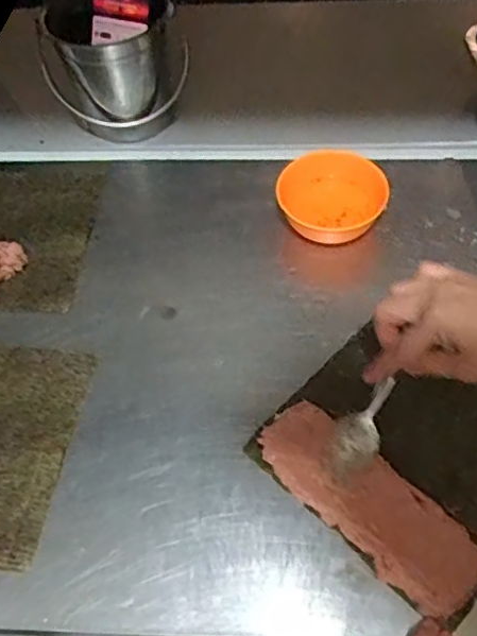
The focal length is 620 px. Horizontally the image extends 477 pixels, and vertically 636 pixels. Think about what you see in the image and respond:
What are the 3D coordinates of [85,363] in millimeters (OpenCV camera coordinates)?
(-136, 41, 554)

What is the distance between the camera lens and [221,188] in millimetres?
673

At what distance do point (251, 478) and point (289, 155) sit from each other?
374 millimetres

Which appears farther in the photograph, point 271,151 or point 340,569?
point 271,151

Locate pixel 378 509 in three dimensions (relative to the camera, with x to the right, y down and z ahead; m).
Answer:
(0.103, 0.140, 0.451)

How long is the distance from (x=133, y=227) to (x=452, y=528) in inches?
16.26

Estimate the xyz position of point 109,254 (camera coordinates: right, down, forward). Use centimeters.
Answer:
(-12.9, -6.4, 62.8)

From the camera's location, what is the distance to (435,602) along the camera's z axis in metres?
0.418

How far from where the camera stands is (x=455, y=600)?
1.370 feet

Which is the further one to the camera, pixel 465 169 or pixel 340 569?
pixel 465 169

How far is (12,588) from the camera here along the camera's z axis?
0.444 metres

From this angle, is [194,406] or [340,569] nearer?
[340,569]

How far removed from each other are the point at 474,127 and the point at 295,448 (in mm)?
451

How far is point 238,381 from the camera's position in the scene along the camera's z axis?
0.534 meters

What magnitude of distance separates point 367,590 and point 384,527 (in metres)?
0.045

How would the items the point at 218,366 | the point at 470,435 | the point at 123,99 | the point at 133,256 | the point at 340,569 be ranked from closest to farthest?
the point at 340,569 < the point at 470,435 < the point at 218,366 < the point at 133,256 < the point at 123,99

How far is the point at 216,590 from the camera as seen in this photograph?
43.8cm

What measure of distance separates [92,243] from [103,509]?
27.7 centimetres

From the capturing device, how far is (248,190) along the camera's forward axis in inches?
26.24

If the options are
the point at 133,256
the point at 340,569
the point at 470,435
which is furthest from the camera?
the point at 133,256

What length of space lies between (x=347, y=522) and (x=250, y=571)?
3.11 inches

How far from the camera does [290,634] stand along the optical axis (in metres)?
0.418

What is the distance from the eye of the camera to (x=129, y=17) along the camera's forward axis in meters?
0.691
